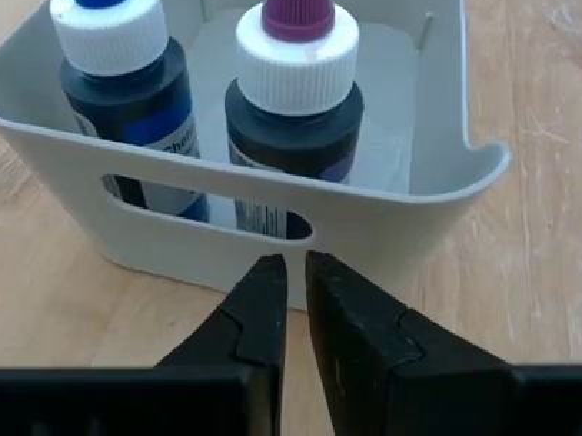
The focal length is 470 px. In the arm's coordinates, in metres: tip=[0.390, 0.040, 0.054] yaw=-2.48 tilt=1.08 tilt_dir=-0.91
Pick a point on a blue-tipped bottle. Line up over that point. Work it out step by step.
Blue-tipped bottle: at (119, 65)
Going straight down, the gripper lands at: (280, 361)
Gap right in the image ≈ -0.041 m
Gap up in the image ≈ 0.040 m
Image right, in the arm's axes = (cos(yaw), sin(yaw)) = (cos(-2.48), sin(-2.48)) = (-0.789, -0.614)
Image up, in the arm's axes = (-sin(yaw), cos(yaw)) = (0.614, -0.789)
Move = gap right × image right + gap up × image up = -0.041 × (-0.789, -0.614) + 0.040 × (0.614, -0.789) = (0.057, -0.006) m
New position = tip + move = (0.390, 0.040) + (0.057, -0.006) = (0.447, 0.034) m
Distance to move = √(0.057² + (-0.006)²) = 0.057 m
Lined up to begin with (within 0.02 m)? 0.057 ≥ 0.02, so no
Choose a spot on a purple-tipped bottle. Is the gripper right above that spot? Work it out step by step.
Purple-tipped bottle: at (296, 79)
Going straight down, the gripper lands at: (280, 361)
Gap right in the image ≈ 0.000 m
Gap up in the image ≈ 0.025 m
Image right, in the arm's axes = (cos(yaw), sin(yaw)) = (cos(-2.48), sin(-2.48)) = (-0.789, -0.614)
Image up, in the arm's axes = (-sin(yaw), cos(yaw)) = (0.614, -0.789)
Move = gap right × image right + gap up × image up = 0.000 × (-0.789, -0.614) + 0.025 × (0.614, -0.789) = (0.015, -0.020) m
New position = tip + move = (0.390, 0.040) + (0.015, -0.020) = (0.405, 0.020) m
Distance to move = √(0.015² + (-0.020)²) = 0.025 m
Lined up (within 0.02 m)? 0.025 ≥ 0.02, so no
